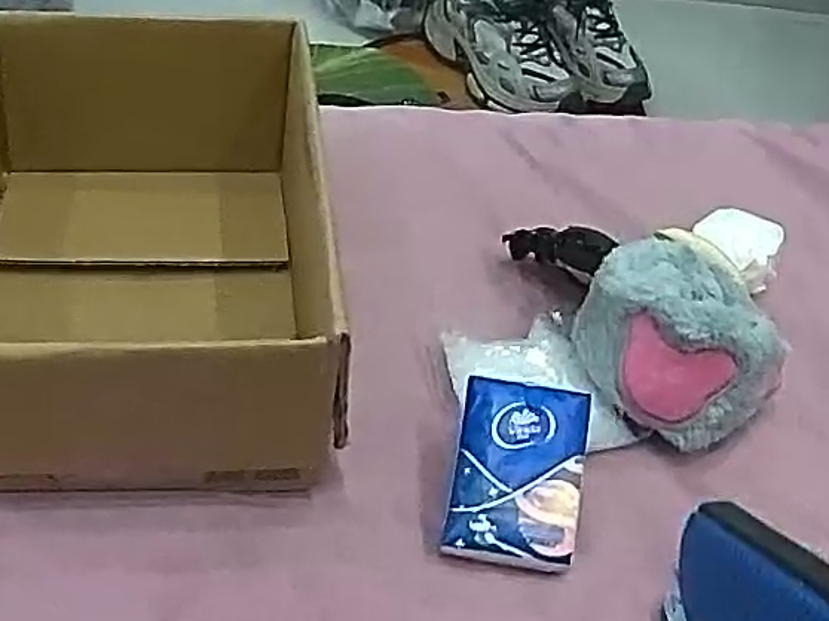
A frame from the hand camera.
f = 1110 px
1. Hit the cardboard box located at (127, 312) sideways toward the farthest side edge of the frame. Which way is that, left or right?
right
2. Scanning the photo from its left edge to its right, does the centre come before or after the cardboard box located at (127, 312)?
after
